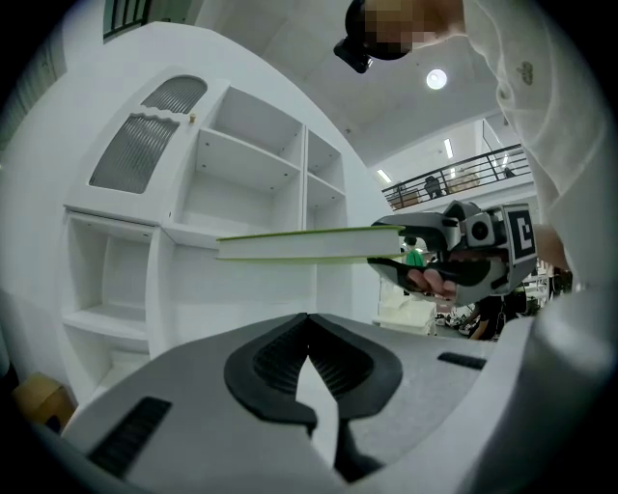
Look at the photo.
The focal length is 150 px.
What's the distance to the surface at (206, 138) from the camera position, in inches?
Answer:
13.5
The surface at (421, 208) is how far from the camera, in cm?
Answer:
289.8
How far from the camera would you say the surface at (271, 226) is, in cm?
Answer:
67.0
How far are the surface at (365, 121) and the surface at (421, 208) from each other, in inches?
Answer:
112.5
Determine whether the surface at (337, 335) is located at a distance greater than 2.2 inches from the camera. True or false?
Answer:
true
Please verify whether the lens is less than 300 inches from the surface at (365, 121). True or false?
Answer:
true
